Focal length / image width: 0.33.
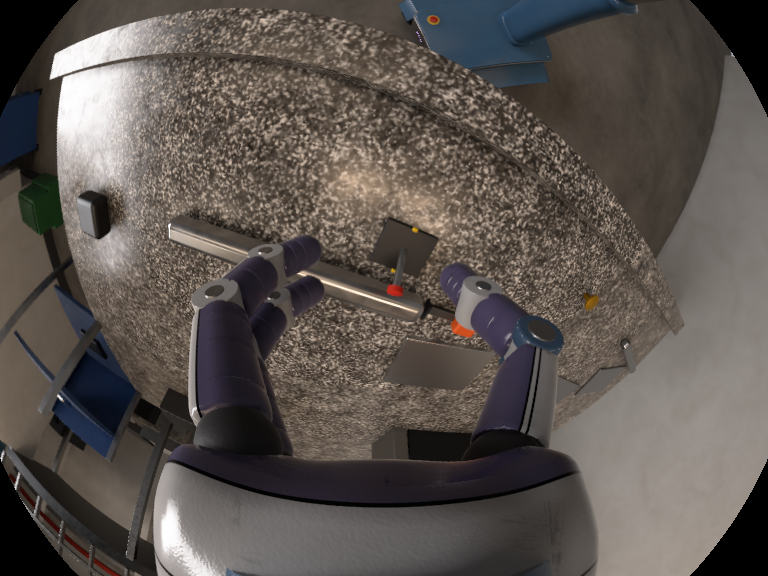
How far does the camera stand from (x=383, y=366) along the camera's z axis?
2.454 ft

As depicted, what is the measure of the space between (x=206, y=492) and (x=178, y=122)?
622 millimetres

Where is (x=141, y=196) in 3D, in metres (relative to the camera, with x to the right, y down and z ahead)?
(-0.609, -0.230, 0.397)

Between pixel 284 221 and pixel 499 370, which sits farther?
pixel 284 221

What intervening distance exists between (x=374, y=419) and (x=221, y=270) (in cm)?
83.1

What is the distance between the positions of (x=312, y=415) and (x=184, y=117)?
1.11 meters

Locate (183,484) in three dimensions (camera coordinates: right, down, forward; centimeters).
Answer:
(-2.8, 2.7, 1.9)

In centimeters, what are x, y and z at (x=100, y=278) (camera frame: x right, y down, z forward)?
(-109.2, -3.7, 53.0)

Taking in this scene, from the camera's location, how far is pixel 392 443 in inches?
38.09

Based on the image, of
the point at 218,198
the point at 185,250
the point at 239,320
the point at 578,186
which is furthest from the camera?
the point at 185,250

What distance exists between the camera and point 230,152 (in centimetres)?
37.9

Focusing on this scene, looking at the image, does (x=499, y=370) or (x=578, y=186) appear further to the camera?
(x=578, y=186)

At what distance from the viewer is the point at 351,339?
674 mm

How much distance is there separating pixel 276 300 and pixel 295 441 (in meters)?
1.47

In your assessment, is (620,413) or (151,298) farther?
(620,413)

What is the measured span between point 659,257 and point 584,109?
1.80 m

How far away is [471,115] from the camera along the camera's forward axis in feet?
1.02

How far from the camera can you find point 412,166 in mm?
417

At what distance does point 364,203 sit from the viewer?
0.46m

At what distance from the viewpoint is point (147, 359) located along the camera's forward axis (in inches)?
31.69

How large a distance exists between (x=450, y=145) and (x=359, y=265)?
305 mm

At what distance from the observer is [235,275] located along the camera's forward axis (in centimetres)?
7.9

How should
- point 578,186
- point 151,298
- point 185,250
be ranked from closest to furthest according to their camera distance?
point 578,186, point 185,250, point 151,298
